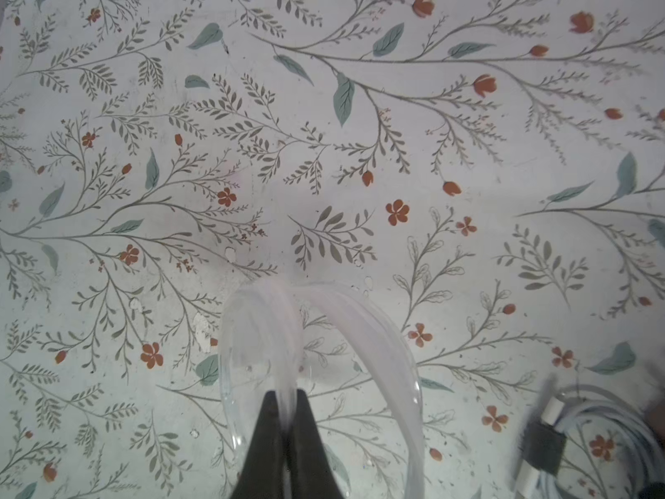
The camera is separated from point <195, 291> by 20.0 cm.
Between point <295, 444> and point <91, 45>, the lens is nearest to point <295, 444>.
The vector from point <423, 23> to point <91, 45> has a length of 28.8 cm.
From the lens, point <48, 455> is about 18.6 cm away.
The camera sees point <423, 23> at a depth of 22.2 cm.
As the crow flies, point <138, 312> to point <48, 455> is 12.5 cm.
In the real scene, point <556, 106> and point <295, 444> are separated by 25.5 cm, point to point.
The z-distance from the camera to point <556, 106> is 21.4 cm.
